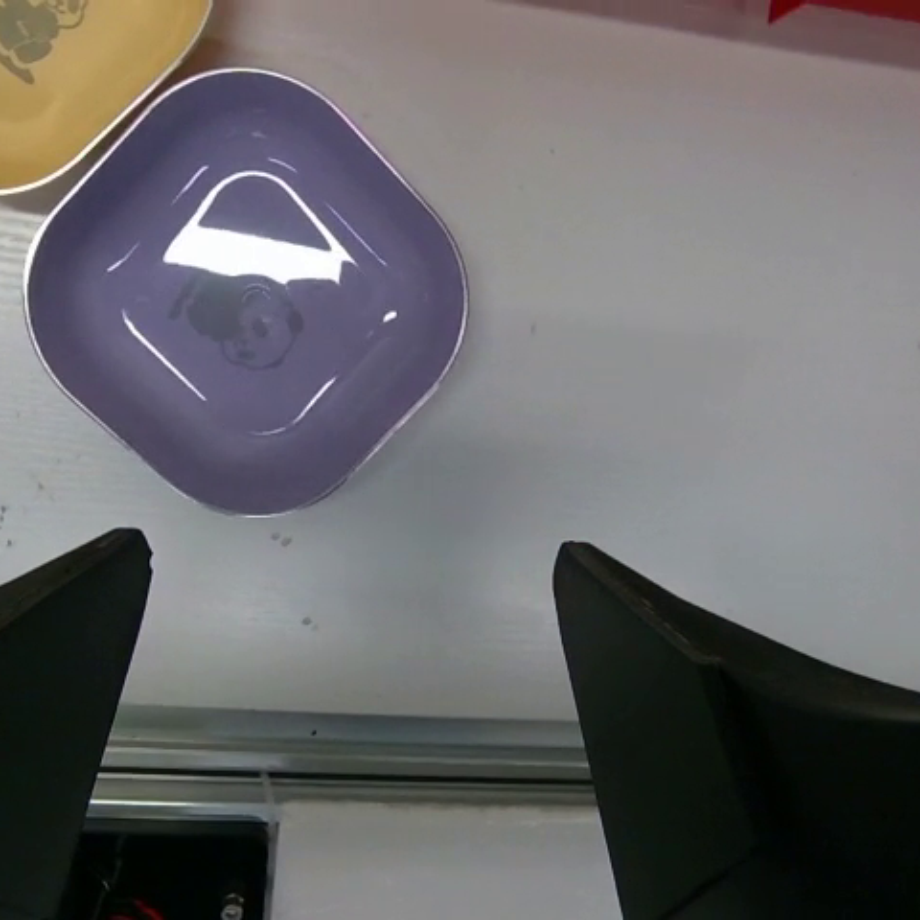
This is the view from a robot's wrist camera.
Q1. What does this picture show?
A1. It shows a gripper's view of a pale surface holding a purple dish and part of a yellow one.

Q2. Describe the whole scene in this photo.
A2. A shiny purple square dish with rounded corners and a faint cartoon figure sits on a pale surface, with part of a yellow dish beside it at the upper left. Two dark gripper fingers reach in from the lower left and lower right. A metallic rail runs along the near edge of the surface, and something red shows at the top right.

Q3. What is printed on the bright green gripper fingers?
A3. The gripper fingers are black, with no visible print.

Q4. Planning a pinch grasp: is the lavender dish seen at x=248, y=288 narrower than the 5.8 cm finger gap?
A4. no

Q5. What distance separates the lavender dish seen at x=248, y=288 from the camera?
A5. 30.6 cm

